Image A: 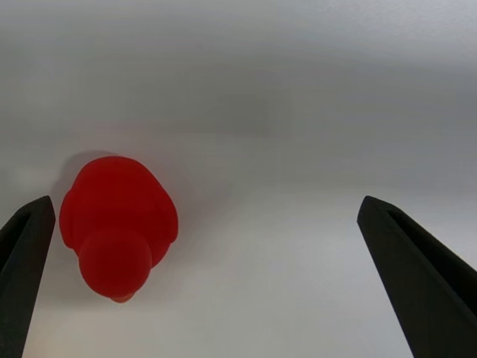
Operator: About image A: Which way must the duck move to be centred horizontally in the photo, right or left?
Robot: right
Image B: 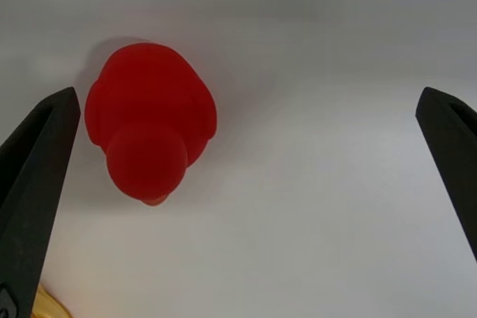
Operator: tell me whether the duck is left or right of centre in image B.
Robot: left
